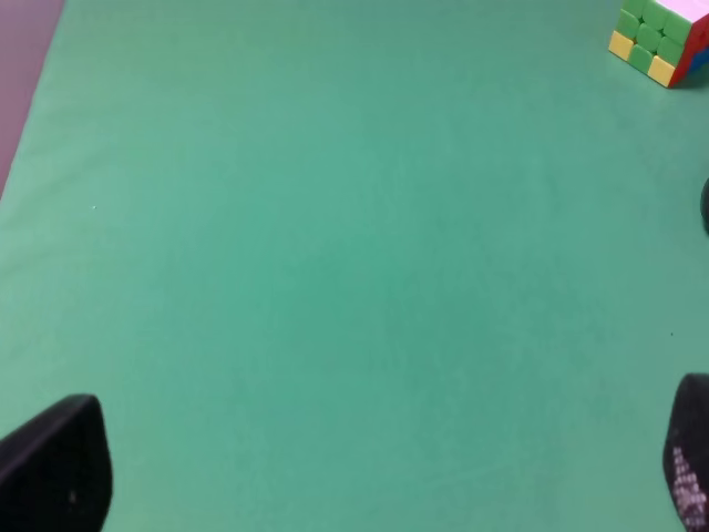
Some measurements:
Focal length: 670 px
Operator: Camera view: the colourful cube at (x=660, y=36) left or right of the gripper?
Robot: Right.
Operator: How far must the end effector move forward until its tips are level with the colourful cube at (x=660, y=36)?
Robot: 14.7 in.
